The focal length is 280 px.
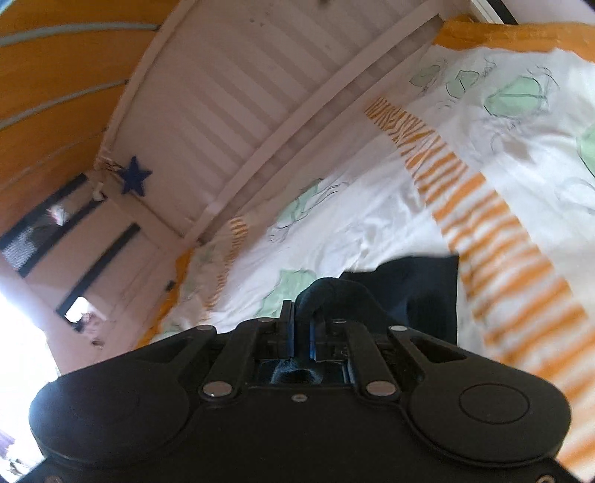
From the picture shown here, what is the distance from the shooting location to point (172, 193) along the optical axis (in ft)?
4.516

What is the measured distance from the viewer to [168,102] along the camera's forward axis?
108.8 cm

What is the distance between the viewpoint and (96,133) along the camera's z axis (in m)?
1.051

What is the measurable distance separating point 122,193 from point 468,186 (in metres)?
1.613

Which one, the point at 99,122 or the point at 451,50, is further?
the point at 99,122

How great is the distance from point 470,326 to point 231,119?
1.198 metres

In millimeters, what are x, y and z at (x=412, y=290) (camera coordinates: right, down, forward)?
(125, 50, 286)

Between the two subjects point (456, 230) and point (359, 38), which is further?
point (359, 38)

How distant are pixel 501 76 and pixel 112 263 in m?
1.604

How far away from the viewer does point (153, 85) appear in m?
1.034

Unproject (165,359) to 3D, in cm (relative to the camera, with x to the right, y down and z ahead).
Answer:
(-3.8, 3.2, 6.7)

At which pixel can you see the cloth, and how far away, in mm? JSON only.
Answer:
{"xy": [420, 290], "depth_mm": 277}

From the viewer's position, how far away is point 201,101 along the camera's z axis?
1.078 metres

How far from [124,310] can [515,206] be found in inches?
54.70

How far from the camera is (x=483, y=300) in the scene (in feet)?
0.723

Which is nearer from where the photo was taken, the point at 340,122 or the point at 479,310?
the point at 479,310

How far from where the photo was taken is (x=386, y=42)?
80.6 cm

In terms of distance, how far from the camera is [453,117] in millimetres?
437
